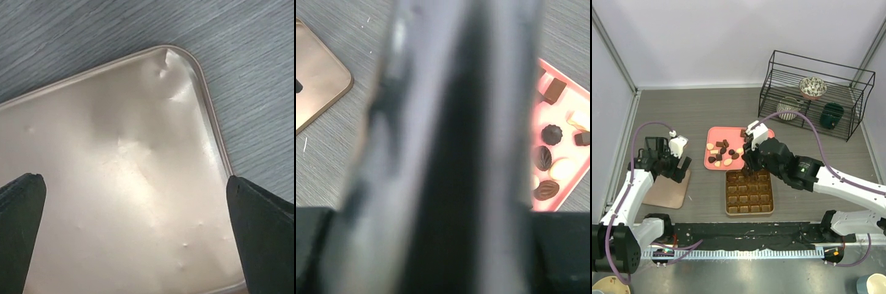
Euclidean distance the gold lid @ [99, 139] to point [20, 219] (millimeters): 103
depth at point [142, 180] (millimeters): 224
farther of the gold lid @ [99, 139] and point [276, 273]: gold lid @ [99, 139]
point [142, 106] depth estimate (millimeters): 207
point [20, 219]/point [289, 222] farther from lens: point [20, 219]
